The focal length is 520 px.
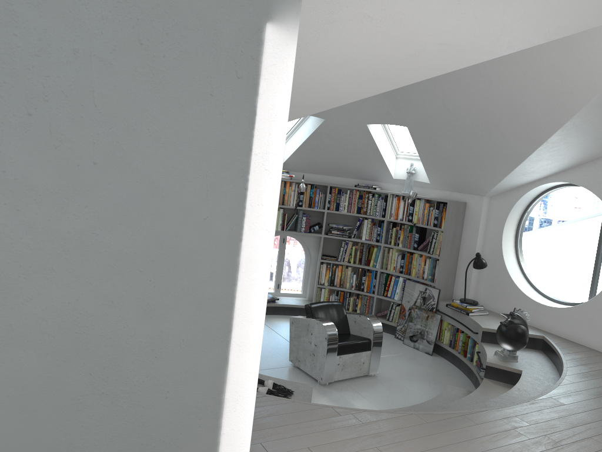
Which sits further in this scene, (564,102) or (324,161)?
(324,161)

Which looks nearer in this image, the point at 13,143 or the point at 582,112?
the point at 13,143

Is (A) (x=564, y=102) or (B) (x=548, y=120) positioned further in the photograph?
(B) (x=548, y=120)

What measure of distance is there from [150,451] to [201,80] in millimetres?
1583

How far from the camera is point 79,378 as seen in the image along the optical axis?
6.71 feet

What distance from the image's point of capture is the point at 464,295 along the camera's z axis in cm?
709

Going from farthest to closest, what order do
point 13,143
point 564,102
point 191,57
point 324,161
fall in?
point 324,161, point 564,102, point 191,57, point 13,143

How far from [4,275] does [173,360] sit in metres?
0.75

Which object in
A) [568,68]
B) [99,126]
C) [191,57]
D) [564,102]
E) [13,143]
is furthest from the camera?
[564,102]

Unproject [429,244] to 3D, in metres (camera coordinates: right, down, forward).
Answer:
(1.78, 0.47, 7.22)

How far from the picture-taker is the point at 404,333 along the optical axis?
735 cm

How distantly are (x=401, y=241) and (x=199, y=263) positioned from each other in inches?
223

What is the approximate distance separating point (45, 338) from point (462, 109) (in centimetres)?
465

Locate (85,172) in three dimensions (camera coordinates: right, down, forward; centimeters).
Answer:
(-81, -14, 195)

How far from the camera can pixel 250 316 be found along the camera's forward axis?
2389mm

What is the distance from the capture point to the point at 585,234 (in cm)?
2360

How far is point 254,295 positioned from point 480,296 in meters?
5.38

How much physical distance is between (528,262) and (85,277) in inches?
1023

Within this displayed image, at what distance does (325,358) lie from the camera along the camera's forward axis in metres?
5.49

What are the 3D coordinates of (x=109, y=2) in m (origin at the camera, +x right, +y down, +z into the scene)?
(-0.70, -0.76, 1.91)

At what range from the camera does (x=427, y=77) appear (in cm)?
361

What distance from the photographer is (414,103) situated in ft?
19.5

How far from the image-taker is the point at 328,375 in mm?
5543
